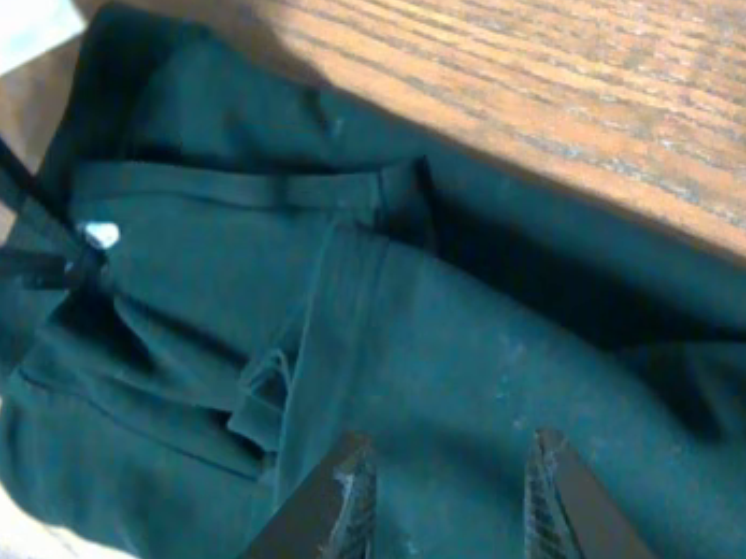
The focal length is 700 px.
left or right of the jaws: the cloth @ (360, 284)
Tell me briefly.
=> Left, as far as I can tell.
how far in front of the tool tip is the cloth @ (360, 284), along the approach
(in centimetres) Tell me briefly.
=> Looks like 14.7cm.
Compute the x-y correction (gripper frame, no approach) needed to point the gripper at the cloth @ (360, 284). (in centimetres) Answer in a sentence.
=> Move 3.4cm left and 5.1cm down.
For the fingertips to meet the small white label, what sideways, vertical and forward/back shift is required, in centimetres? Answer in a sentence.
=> Go 14.9cm left, 3.8cm up and 17.2cm forward.
